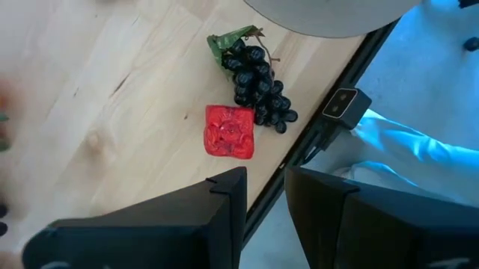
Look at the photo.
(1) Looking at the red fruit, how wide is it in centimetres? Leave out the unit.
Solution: 5.2
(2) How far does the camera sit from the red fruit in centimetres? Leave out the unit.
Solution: 25.8
